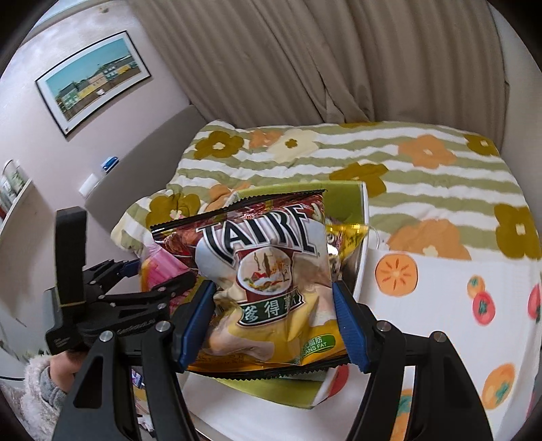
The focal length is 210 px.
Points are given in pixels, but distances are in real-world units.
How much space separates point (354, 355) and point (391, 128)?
1.062 metres

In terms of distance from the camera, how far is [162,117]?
110.2 cm

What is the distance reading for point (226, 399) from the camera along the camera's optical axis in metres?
0.246

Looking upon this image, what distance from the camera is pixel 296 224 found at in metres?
0.110

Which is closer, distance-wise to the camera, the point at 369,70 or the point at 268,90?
the point at 369,70

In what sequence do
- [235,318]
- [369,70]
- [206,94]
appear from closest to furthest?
[235,318], [369,70], [206,94]

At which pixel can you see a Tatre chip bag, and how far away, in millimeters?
[268, 282], 94 millimeters

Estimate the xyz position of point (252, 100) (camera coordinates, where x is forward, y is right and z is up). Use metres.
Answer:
(1.216, -0.121, 0.877)

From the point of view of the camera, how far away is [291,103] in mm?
1162

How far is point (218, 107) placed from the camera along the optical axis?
128.4 centimetres

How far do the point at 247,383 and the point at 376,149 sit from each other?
912 millimetres

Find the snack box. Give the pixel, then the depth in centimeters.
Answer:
(364, 217), 23.8 centimeters

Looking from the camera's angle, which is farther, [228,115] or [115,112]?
[228,115]

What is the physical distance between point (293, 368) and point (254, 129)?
53.54 inches

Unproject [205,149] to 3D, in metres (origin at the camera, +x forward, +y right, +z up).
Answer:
(1.086, -0.374, 0.460)

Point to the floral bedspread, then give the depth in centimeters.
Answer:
[423, 176], 58.4 centimeters

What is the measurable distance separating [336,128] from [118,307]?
112.3cm

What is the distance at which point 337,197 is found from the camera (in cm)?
30.7

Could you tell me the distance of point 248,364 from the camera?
90mm

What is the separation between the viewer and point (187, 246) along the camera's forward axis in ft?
0.357
